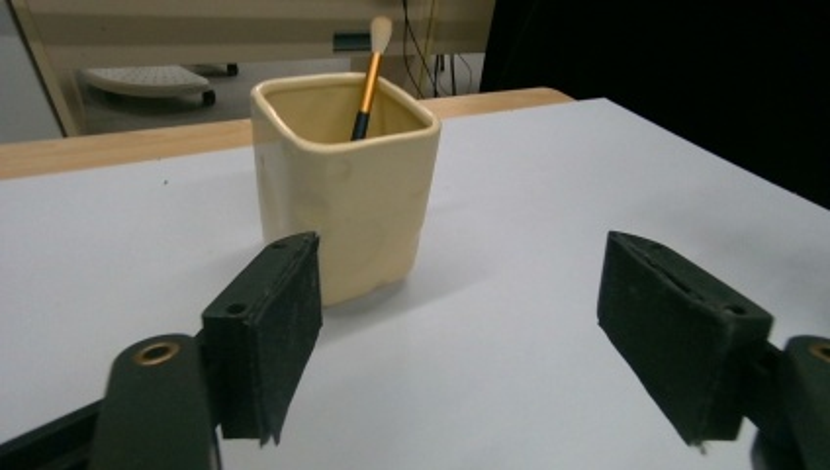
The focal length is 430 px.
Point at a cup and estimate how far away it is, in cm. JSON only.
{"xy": [345, 177], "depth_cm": 19.1}
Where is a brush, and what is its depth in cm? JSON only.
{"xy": [368, 75], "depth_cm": 24.6}
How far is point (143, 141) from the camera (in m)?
0.394
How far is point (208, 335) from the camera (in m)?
0.068
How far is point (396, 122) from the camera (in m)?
0.247
